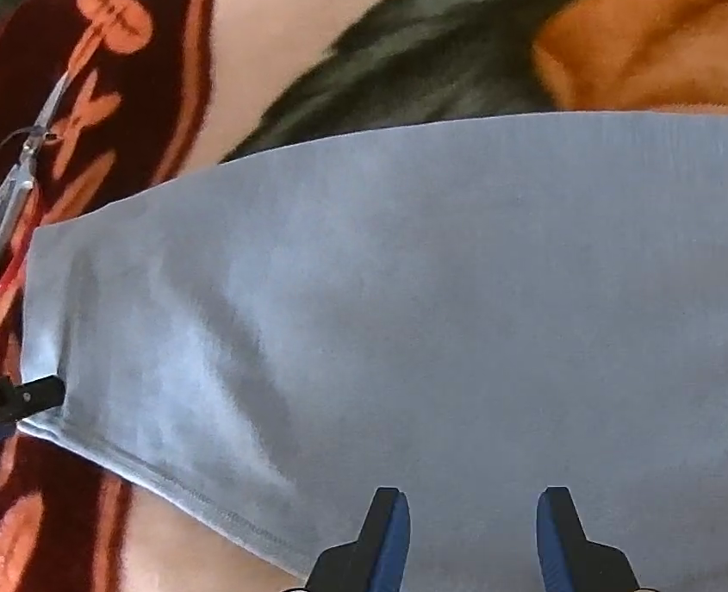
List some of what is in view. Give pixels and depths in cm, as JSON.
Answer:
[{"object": "light blue pants", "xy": [561, 340], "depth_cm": 17.1}]

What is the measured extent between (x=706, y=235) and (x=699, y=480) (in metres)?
0.087

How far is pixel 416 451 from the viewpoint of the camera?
0.177 meters

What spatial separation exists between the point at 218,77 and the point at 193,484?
0.259 m

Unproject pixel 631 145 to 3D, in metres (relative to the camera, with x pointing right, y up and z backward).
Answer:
(0.100, 0.062, -0.183)

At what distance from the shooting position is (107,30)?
0.407 meters

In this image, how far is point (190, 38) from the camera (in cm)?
35.8

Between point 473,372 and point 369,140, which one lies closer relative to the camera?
point 473,372

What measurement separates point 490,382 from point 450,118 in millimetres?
135

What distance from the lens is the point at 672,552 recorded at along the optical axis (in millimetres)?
129

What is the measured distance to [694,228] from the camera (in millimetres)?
163

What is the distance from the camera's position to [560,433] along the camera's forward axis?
0.524ft

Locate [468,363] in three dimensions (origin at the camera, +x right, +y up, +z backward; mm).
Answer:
(36, -23, -182)

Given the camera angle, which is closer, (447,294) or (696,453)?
(696,453)

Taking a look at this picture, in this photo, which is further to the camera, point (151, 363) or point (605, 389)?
point (151, 363)

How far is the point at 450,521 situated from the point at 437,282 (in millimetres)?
87

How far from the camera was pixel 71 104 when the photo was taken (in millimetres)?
402

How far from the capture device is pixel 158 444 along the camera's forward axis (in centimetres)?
22.7
